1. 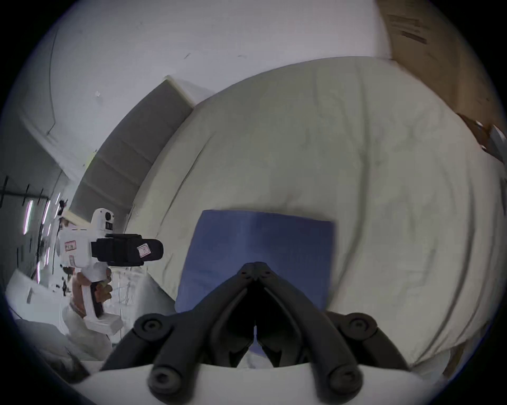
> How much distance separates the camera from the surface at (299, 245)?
About 19.5 cm
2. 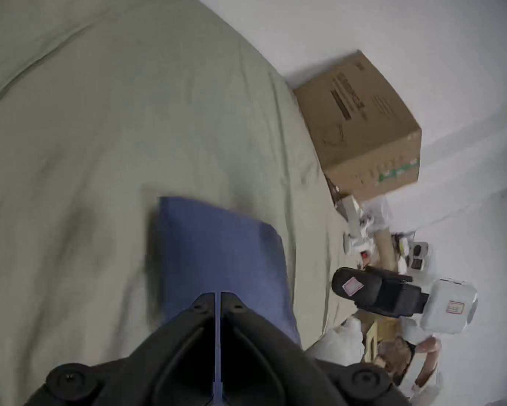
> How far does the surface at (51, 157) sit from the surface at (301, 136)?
About 78.3 cm
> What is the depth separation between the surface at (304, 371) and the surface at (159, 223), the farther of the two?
About 13.2 cm
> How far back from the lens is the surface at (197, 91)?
About 31.6 cm
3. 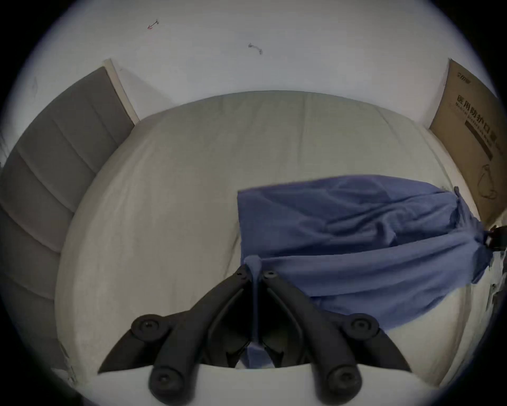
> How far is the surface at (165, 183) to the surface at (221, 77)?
About 46.3 cm
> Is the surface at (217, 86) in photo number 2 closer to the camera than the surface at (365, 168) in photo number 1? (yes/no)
No
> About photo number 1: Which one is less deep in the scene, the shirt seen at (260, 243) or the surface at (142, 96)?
The shirt seen at (260, 243)
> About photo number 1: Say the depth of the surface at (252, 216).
About 25.2 cm
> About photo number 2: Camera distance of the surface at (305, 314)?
About 37.1 cm
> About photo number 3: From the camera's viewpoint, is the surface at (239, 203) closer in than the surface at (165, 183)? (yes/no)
Yes
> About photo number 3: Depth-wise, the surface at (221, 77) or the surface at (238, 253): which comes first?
The surface at (238, 253)
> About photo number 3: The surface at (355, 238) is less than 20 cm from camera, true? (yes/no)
Yes
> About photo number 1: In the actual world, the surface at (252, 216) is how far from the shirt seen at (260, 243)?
About 5.2 cm
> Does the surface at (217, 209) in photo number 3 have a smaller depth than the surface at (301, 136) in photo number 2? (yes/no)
Yes
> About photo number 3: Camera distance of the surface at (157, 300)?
About 12.5 cm
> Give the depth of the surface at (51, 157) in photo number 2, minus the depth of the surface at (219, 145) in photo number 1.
-32.9 cm
